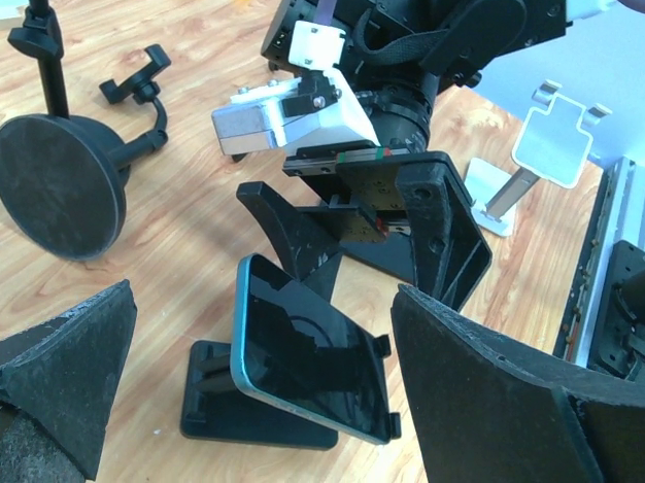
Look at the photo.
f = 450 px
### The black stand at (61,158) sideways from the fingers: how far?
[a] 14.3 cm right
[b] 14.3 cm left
b

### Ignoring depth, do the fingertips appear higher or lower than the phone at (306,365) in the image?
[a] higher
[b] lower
a

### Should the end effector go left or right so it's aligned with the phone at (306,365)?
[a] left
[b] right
b

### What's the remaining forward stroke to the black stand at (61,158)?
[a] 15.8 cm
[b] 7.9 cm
a

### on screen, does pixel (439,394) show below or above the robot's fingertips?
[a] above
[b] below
b

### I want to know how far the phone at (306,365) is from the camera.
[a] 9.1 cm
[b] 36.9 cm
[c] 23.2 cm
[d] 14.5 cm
c

